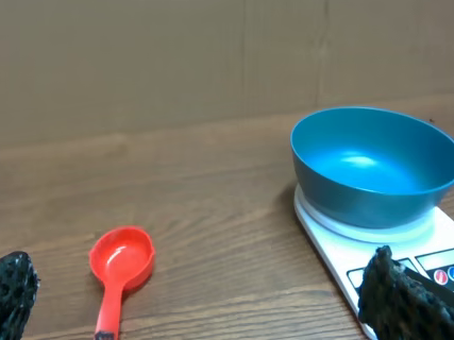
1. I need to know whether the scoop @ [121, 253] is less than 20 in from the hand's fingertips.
Yes.
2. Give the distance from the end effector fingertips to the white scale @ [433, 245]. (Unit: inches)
13.5 in.
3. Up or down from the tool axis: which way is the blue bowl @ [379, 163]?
Down.
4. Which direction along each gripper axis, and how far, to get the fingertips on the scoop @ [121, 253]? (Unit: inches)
3.4 in to the left, 7.4 in down, 8.2 in forward.
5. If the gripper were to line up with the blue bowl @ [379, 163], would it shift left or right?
Right.
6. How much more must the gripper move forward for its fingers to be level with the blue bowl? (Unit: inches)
12.0 in.
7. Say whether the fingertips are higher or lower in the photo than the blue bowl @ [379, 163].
Lower.
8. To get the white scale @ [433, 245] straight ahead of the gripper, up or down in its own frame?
Down.
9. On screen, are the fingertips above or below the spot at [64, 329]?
Above.
